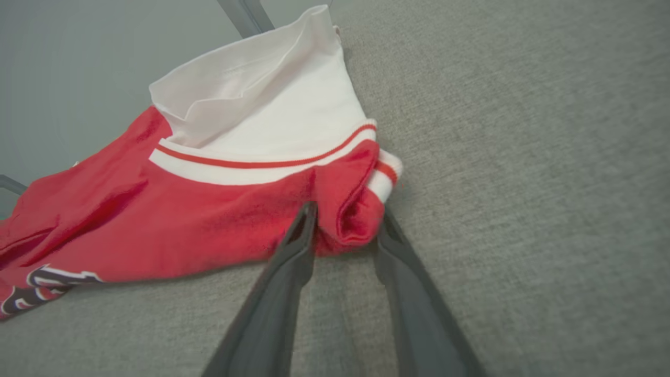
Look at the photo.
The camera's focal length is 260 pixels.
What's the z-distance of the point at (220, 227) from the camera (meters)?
about 0.117 m
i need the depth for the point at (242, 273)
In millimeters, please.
about 114 mm
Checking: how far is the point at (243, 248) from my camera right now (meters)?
about 0.110 m
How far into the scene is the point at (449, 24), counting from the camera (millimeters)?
about 154 mm
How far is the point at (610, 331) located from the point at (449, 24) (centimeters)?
about 16.6 cm
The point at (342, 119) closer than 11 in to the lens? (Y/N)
Y
